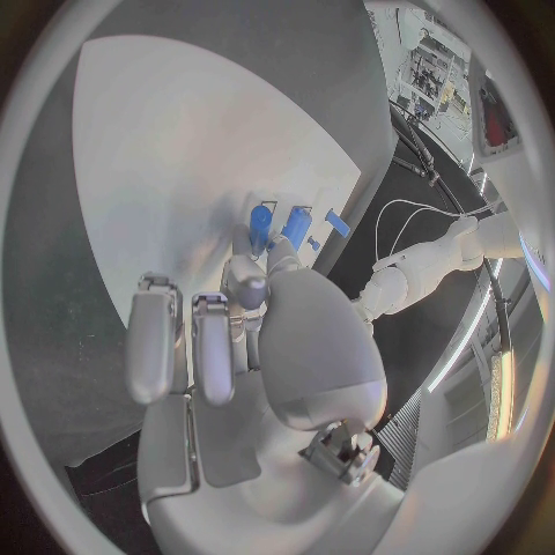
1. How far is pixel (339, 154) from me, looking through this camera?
~0.179 m
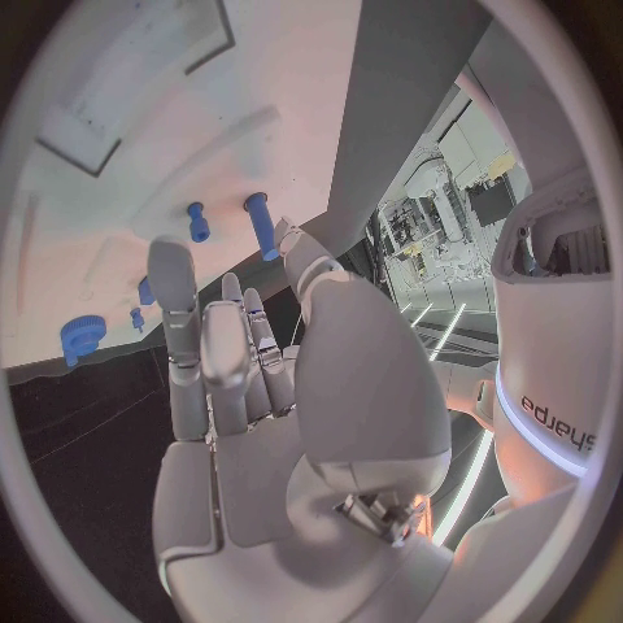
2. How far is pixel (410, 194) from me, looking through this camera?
~2.029 m
